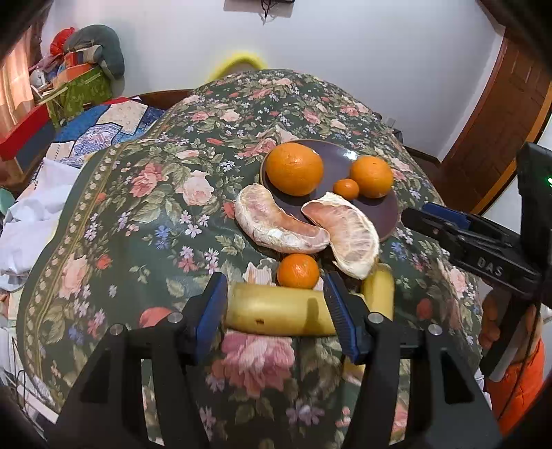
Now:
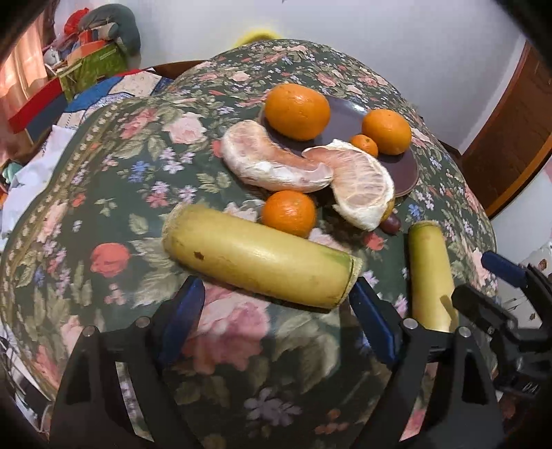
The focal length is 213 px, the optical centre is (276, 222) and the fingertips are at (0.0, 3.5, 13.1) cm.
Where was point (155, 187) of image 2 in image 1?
[182, 252]
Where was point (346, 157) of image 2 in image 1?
[339, 214]
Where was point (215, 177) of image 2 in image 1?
[232, 239]
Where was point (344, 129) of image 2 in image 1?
[333, 177]
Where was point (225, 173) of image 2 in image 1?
[240, 235]
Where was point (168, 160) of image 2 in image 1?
[187, 224]
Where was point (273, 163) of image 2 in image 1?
[283, 230]
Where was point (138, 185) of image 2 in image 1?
[167, 251]
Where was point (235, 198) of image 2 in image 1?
[251, 257]
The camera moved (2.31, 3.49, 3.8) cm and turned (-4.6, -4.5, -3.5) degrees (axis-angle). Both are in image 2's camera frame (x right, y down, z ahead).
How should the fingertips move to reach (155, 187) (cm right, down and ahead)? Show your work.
In image 1: (182, 252)
Lens distortion: too large to triangulate
Depth ≈ 14.3 cm
Right of the camera ≈ -9.3 cm
Down from the camera ≈ -2.7 cm
Offset = (right, down, depth) - fingertips = (-9.3, -2.7, 14.3) - (0.0, 3.5, 13.1) = (-9.3, -6.2, 1.2) cm
Is that point where the fingertips would close? no
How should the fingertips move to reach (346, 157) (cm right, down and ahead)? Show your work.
In image 1: (339, 214)
Lens distortion: too large to triangulate
Depth ≈ 16.7 cm
Right of the camera ≈ 5.9 cm
Down from the camera ≈ -5.5 cm
Offset = (right, down, depth) - fingertips = (5.9, -5.5, 16.7) - (0.0, 3.5, 13.1) = (5.9, -9.0, 3.6) cm
Is that point where the fingertips would close? no
